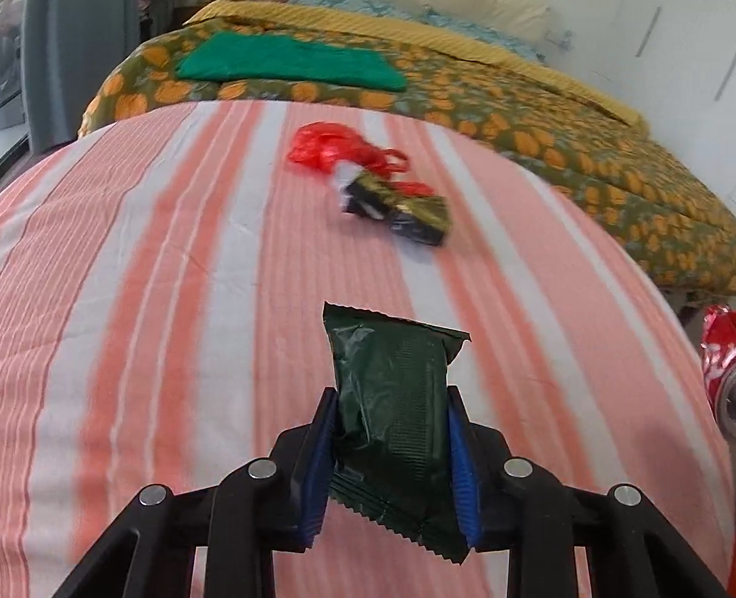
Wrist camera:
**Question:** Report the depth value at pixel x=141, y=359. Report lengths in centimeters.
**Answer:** 14.9 cm

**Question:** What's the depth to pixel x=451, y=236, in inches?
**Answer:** 10.5 in

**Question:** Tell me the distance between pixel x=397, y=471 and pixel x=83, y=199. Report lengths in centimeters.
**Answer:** 28.0 cm

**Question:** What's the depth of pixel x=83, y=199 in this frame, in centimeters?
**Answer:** 21.0 cm

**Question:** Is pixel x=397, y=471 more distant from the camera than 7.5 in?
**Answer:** no

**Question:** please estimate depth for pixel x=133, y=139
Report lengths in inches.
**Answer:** 11.0 in

